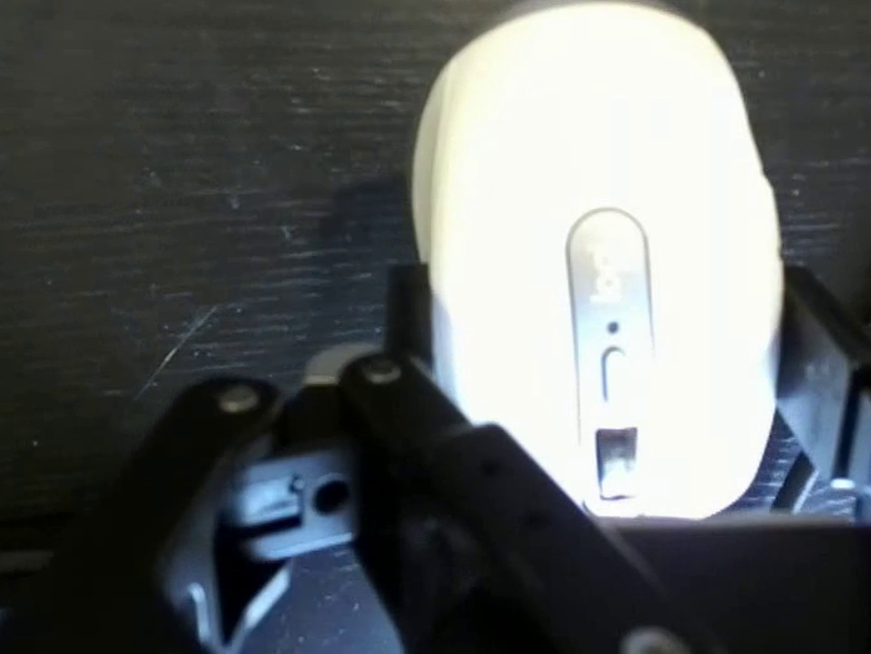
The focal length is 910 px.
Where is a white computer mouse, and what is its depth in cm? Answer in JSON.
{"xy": [594, 195], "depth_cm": 15.2}
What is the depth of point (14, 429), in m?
0.256
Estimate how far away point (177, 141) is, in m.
0.247
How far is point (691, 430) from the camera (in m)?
0.152
